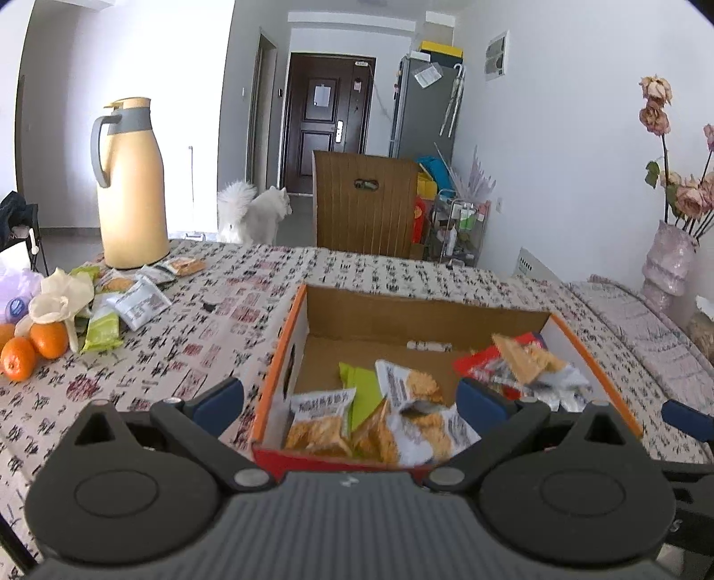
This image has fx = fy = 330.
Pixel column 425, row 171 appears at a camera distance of 2.60 metres.
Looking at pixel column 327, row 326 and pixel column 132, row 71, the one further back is pixel column 132, row 71.
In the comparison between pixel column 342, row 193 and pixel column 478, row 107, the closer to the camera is pixel column 342, row 193.
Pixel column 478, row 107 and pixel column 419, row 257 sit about 1.33 metres from each other.
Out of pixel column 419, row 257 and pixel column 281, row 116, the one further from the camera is pixel column 281, row 116.
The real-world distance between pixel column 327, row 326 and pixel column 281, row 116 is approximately 4.42 metres.
